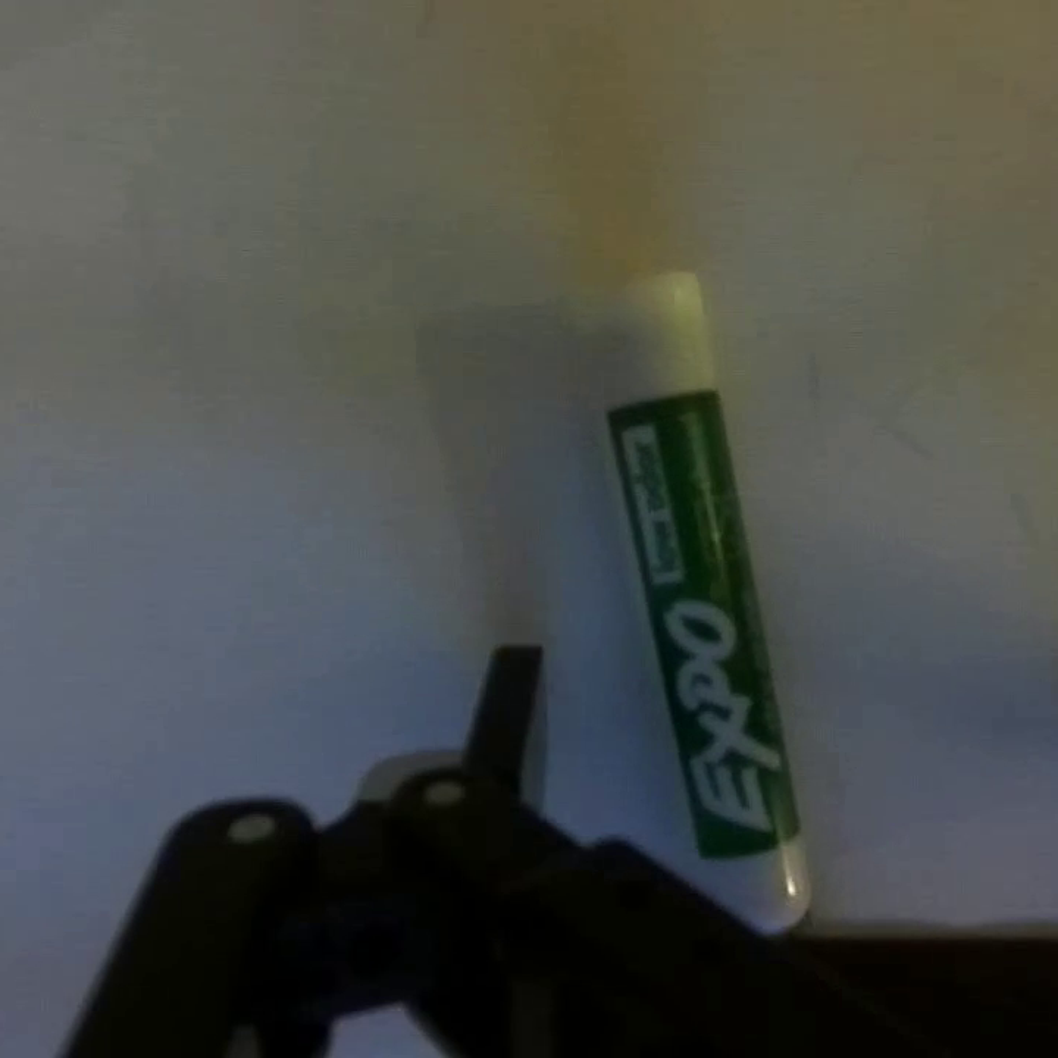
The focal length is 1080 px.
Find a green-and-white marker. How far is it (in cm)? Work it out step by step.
Location: (669, 450)
Endpoints: (648, 616), (755, 597)
Size in pixels = sqrt((755 - 648)**2 + (616 - 597)**2) = 109 px
Physical size ~ 1.5 cm
Depth = focal length * physical size / size in pixels = 1080 * 1.5 / 109 = 14.9 cm
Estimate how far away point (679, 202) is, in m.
0.162
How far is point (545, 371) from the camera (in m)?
0.163
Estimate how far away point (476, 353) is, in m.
0.163
